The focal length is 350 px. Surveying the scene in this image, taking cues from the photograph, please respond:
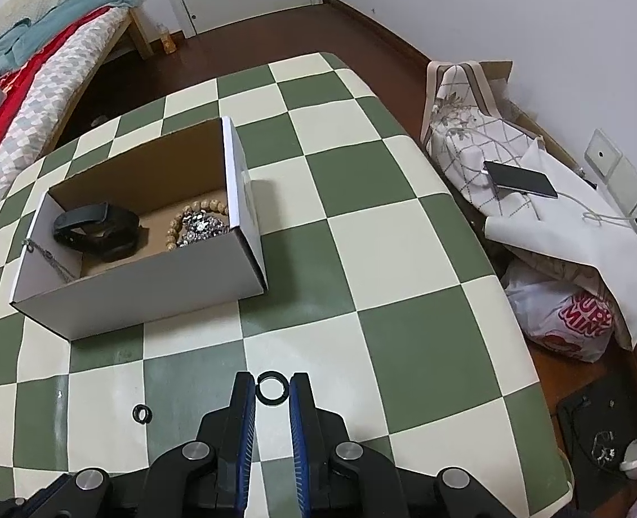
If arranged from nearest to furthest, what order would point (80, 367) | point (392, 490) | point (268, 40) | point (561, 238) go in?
point (392, 490) < point (80, 367) < point (561, 238) < point (268, 40)

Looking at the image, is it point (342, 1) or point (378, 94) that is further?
point (342, 1)

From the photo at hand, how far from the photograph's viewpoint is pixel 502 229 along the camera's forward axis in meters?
0.542

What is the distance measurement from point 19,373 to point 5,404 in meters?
0.036

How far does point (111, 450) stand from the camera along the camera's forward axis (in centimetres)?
17.9

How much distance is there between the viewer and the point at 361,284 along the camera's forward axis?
0.233 m

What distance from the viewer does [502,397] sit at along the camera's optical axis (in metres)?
0.181

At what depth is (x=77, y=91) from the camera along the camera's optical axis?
766 mm

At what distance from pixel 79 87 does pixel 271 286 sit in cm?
101.8

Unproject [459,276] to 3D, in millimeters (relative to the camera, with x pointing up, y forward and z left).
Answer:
(-10, 229, -99)

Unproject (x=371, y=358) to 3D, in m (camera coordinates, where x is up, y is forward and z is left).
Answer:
(-0.059, 0.205, -0.033)

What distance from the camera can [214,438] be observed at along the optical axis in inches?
2.96

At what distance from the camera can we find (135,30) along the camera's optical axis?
5.285 ft

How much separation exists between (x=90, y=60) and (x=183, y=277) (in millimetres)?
1197

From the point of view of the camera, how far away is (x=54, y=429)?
7.35 inches

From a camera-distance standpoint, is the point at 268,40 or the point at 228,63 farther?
the point at 268,40

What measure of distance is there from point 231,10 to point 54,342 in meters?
2.342

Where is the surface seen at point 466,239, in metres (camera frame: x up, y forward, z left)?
(0.016, 0.245, -0.111)

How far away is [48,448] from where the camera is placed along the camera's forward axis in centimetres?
17.7

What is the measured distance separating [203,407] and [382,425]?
111 mm

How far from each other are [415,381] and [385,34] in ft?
5.496

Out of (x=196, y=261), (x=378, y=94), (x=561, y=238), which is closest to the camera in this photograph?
(x=196, y=261)

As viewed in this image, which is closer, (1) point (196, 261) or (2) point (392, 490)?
(2) point (392, 490)
